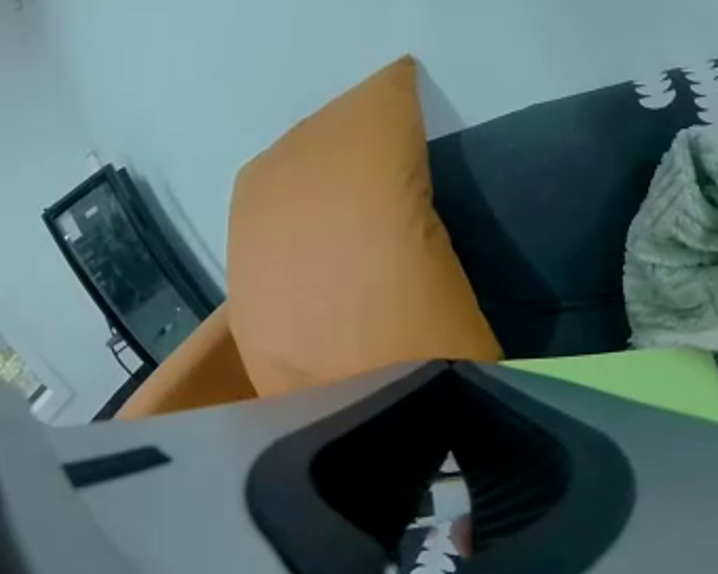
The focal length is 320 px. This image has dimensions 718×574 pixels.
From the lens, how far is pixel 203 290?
1.46m

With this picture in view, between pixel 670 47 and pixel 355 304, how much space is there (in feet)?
1.63

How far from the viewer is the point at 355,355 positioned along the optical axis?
1.161 feet

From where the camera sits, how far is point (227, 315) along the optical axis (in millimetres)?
681

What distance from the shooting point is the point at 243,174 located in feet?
1.85

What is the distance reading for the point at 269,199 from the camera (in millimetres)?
472

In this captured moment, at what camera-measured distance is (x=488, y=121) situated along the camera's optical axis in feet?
1.31

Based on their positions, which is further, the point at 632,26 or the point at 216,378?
the point at 216,378

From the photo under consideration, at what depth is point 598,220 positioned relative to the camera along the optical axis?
325mm

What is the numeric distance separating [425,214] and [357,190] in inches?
3.28

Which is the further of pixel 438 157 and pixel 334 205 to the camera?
pixel 438 157

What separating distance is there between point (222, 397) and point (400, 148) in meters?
0.58

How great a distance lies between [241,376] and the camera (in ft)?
2.22

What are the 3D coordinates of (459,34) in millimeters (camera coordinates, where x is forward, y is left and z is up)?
(344, -122, 351)

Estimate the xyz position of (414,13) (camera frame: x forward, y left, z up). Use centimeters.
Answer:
(35.6, -5.7, 39.2)

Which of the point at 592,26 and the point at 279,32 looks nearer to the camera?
the point at 592,26

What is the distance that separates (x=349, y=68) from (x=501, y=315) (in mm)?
489

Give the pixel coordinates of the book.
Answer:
[632, 380]
